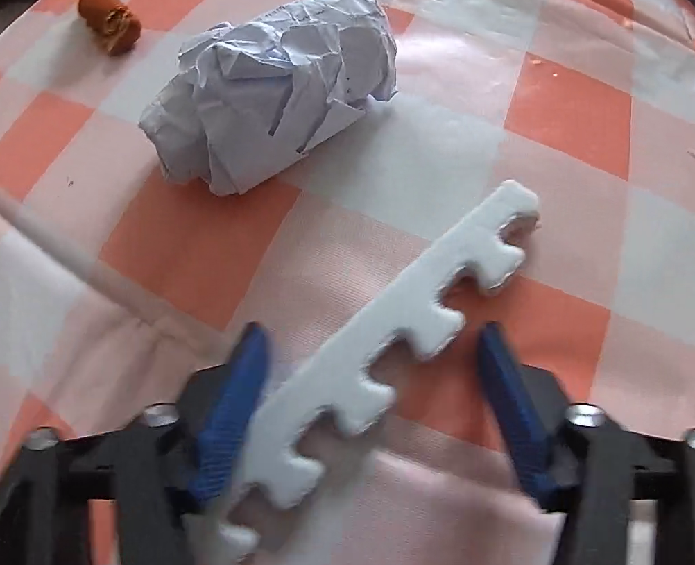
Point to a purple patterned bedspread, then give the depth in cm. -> Not in the image.
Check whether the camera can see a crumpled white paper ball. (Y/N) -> Y.
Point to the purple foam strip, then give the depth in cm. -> Not in the image.
